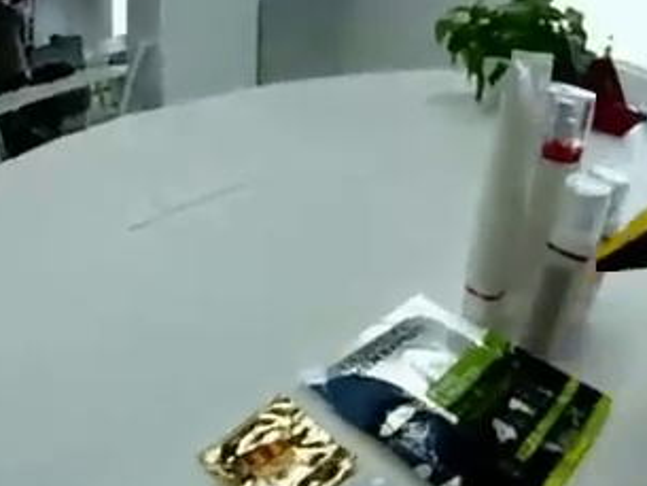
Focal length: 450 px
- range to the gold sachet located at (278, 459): 21.7 centimeters.
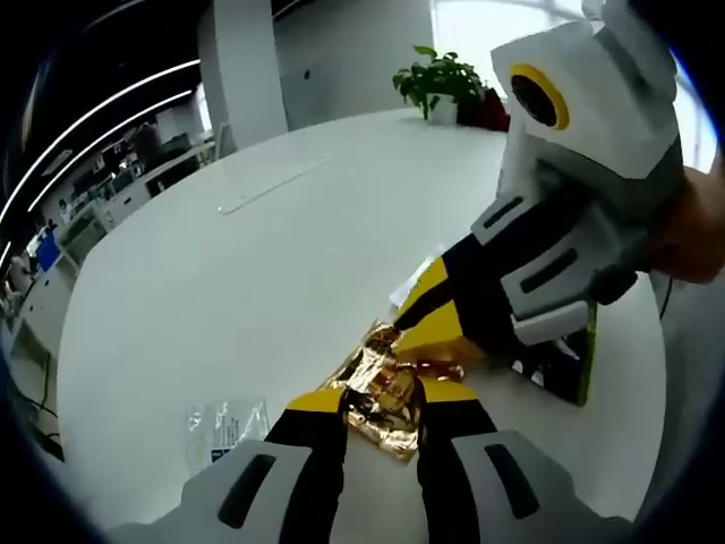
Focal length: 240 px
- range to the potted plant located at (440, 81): 63.7 centimeters.
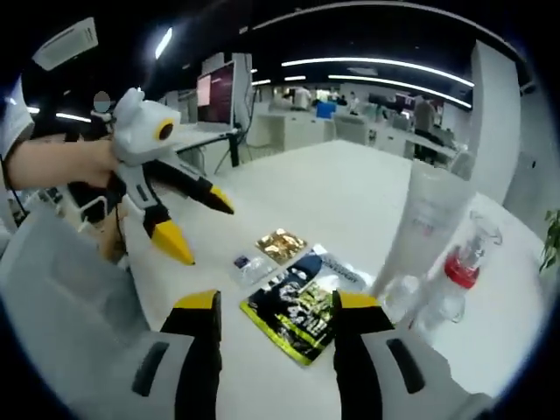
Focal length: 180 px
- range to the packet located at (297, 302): 21.5 centimeters.
